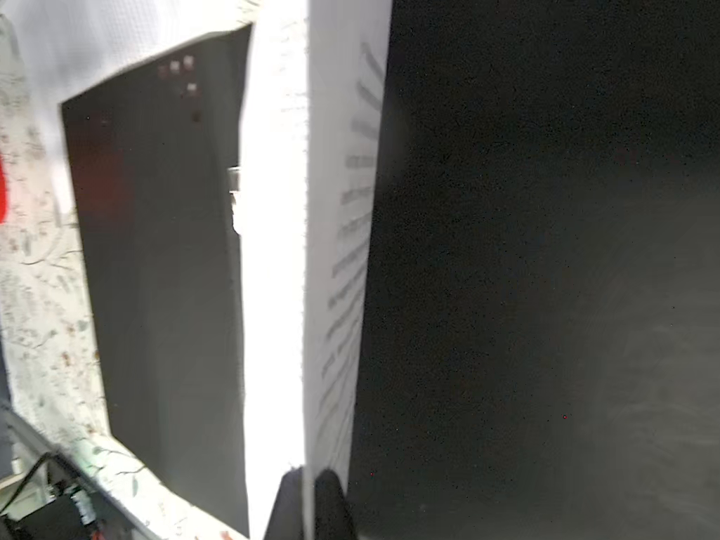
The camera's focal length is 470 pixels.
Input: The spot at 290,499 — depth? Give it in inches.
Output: Approximately 3.3 in.
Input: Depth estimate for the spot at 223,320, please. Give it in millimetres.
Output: Approximately 302 mm.
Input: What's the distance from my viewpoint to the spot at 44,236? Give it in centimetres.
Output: Approximately 47.9 cm.
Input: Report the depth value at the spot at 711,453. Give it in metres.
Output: Approximately 0.166 m.
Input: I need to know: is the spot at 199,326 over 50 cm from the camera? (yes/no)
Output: No.
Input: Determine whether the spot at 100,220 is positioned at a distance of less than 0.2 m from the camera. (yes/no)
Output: No.
